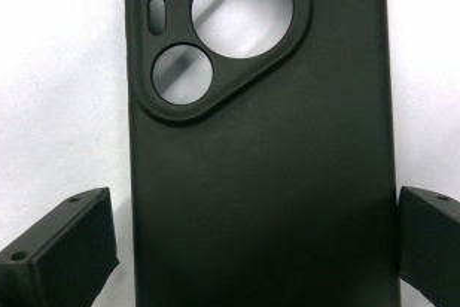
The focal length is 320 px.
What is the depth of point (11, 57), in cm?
11.0
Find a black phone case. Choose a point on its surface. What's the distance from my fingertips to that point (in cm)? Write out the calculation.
Where the fingertips would meet: pixel (255, 200), depth ≈ 11.4 cm
Black phone case: pixel (265, 245), depth ≈ 8.5 cm
Ahead = object depth − fingertip depth = 8.5 − 11.4 = -2.9 cm
Right of the fingertips ≈ 0.0 cm
Down from the fingertips ≈ 1.0 cm
Straight-line distance = √(ahead² + right² + down²) = √((-2.9)² + 0.0² + 1.0²) = 3.1 cm
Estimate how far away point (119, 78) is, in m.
0.107
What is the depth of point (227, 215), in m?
0.086
